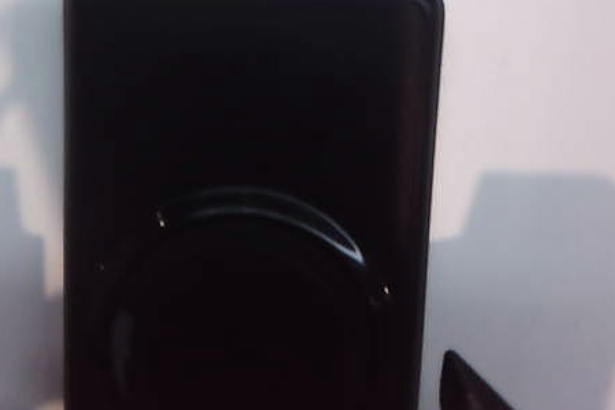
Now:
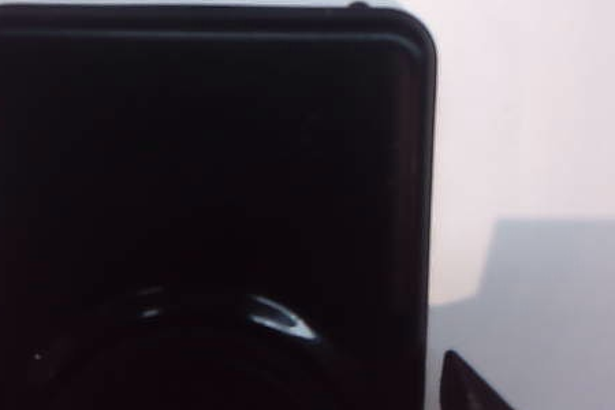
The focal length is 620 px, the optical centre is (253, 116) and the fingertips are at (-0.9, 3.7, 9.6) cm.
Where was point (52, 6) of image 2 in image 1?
out of view
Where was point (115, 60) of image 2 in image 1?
[188, 6]
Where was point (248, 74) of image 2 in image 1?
[290, 21]
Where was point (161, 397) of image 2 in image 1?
[210, 281]
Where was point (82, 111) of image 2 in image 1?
[160, 46]
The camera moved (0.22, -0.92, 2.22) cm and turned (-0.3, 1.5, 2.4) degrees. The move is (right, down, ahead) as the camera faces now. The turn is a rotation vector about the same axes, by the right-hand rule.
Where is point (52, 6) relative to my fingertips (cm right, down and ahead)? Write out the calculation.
Match in image 1: out of view, so can't triangulate
Depth by eye: about 9.4 cm
Right of the camera = (x - centre x) * depth / focal length = (52 - 253) * 9.4 / 620 = -3.0 cm
Down from the camera = (y - centre y) * depth / focal length = (6 - 116) * 9.4 / 620 = -1.7 cm
Offset = (right, down, depth) - fingertips = (-3.0, -1.7, 9.4) - (-0.9, 3.7, 9.6) = (-2.1, -5.4, -0.2) cm
Between the fingers? no
